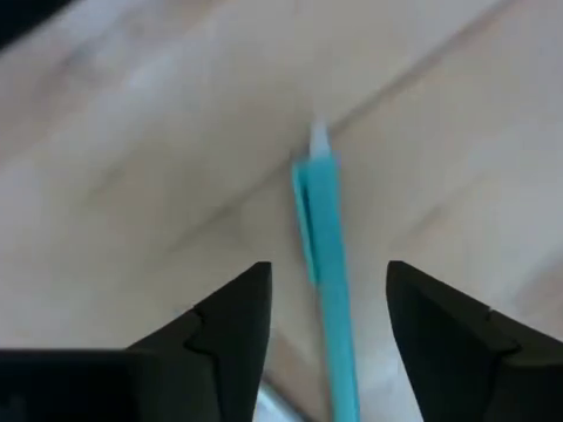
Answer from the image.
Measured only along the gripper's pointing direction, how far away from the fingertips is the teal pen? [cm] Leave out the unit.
0.8

